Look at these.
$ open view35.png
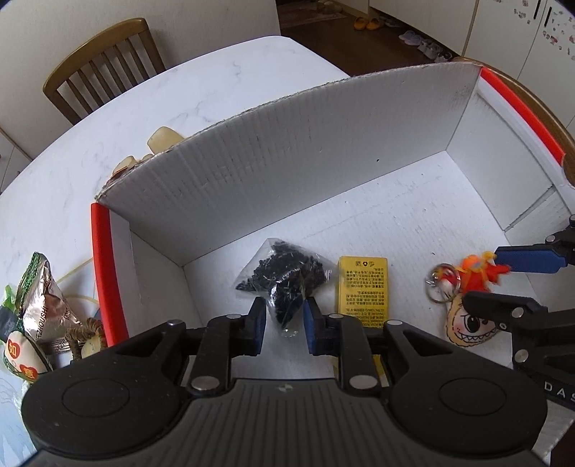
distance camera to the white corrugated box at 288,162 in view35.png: 0.160m
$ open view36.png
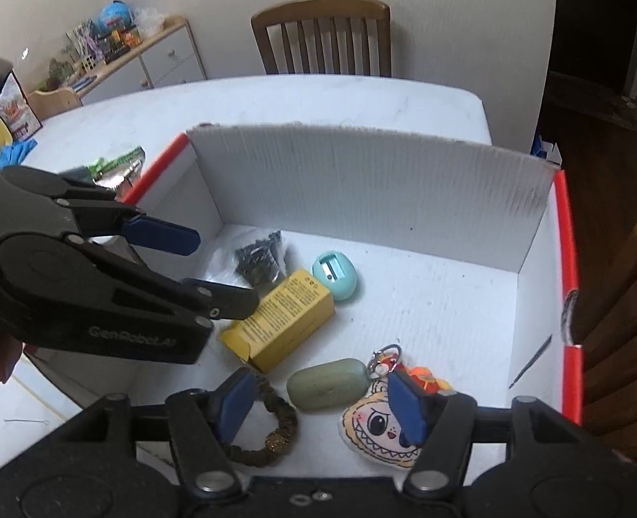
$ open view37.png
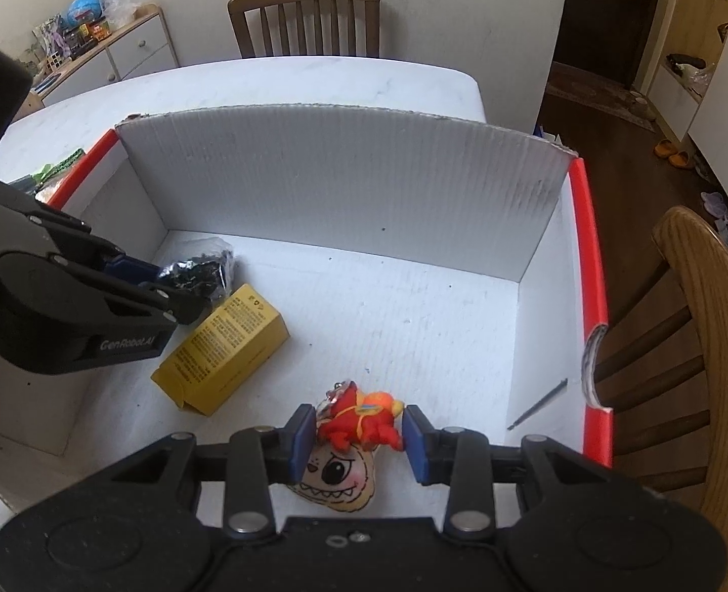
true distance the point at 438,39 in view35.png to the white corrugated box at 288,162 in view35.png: 2.034m
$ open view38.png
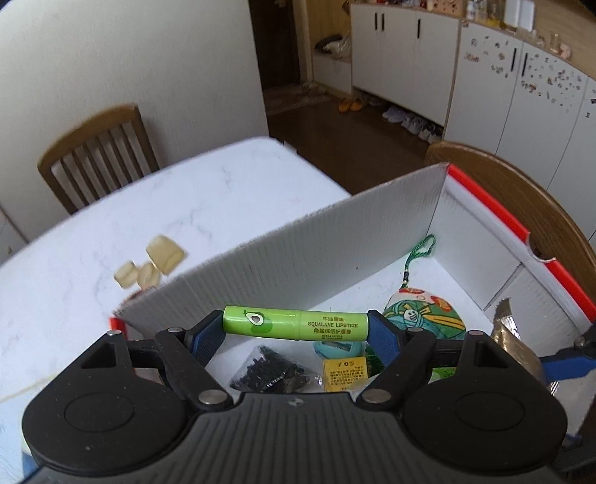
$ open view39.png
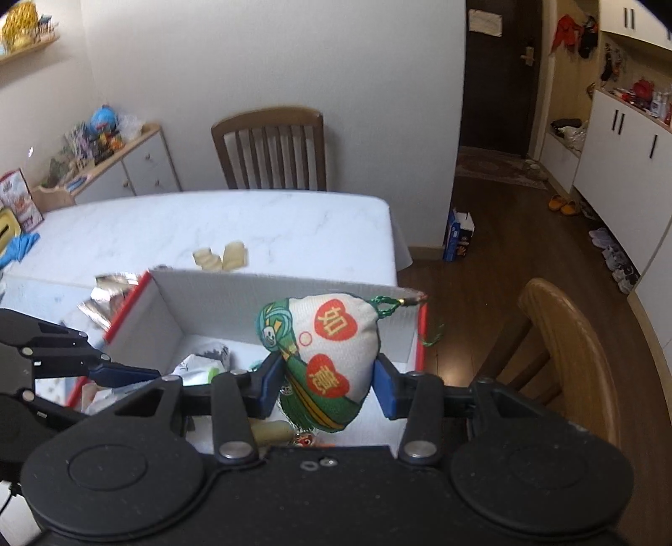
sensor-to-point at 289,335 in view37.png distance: 0.221m
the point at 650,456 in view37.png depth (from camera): 0.749m
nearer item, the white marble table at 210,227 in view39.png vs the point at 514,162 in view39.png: the white marble table at 210,227 in view39.png
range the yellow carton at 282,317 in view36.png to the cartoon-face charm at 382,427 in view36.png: 0.096m
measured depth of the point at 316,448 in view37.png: 0.138m
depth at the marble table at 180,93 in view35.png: 0.310m
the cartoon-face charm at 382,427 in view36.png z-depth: 0.174m
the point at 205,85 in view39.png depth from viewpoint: 1.003m
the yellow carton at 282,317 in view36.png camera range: 0.233m
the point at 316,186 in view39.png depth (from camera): 1.226m
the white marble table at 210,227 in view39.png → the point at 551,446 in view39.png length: 0.564m
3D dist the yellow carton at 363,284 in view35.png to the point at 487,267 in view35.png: 0.093m
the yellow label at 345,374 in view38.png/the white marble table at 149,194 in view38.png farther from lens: the white marble table
